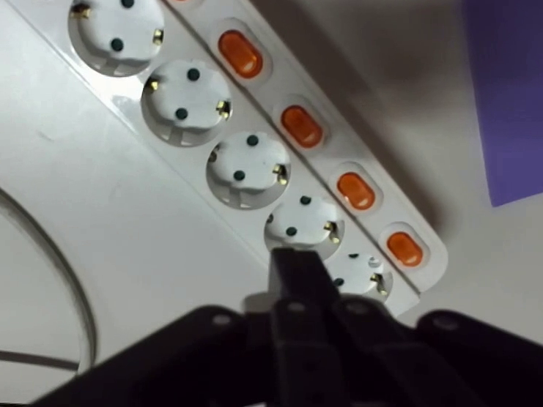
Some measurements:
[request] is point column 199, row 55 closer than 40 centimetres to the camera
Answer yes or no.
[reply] yes
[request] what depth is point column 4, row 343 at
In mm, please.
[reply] 324 millimetres
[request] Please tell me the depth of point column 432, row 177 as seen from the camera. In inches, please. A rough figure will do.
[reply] 12 inches
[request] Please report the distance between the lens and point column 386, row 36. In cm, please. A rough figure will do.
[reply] 27 centimetres
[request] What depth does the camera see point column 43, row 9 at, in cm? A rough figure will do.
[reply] 21 centimetres
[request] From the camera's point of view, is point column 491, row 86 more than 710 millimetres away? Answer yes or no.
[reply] no
